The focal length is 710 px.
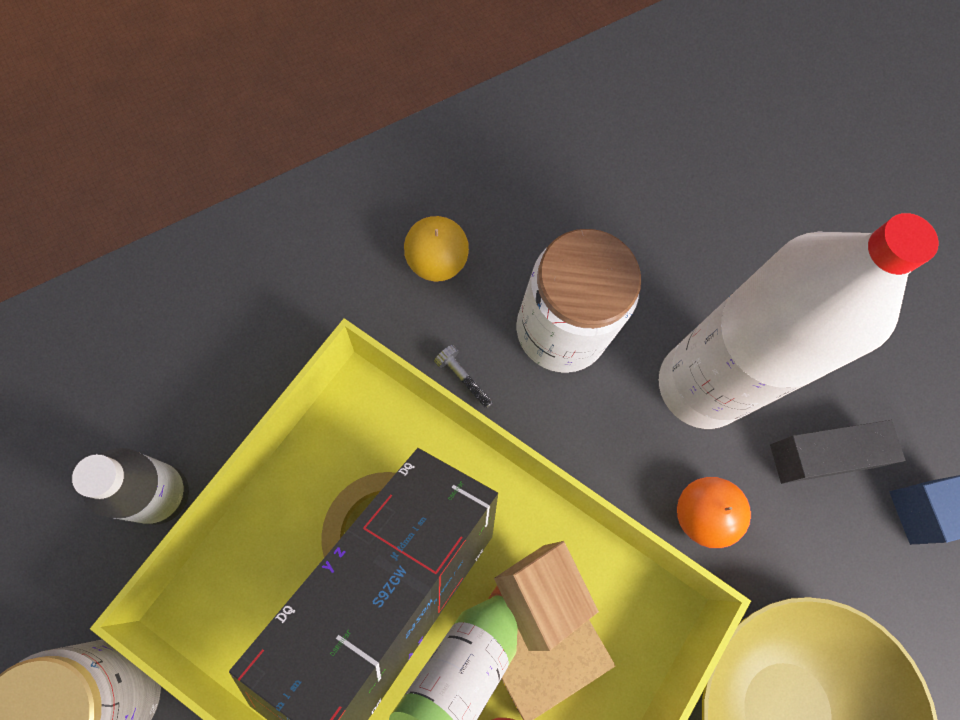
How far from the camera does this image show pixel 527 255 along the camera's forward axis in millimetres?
711

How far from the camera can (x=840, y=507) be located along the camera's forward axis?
656 mm

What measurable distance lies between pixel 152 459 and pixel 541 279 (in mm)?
343

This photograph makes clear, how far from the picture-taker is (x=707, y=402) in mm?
604

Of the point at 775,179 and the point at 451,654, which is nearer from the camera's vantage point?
the point at 451,654

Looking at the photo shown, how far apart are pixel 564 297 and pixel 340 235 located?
0.265 m

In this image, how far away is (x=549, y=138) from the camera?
752mm

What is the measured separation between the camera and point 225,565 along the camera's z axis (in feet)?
1.984

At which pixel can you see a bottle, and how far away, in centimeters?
(795, 320), 44.5 centimeters

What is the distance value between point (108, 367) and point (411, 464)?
1.037 ft

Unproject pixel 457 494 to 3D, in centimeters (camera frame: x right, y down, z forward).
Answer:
(-1.7, 10.1, 53.1)

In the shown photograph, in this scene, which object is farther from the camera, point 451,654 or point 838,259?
point 451,654

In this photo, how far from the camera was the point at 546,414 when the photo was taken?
2.179 ft

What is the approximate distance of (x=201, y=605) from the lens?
594mm

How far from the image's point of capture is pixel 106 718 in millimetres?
481

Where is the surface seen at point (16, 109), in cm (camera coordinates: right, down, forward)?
(-93.2, -50.3, 142.0)

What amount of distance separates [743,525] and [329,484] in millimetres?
359
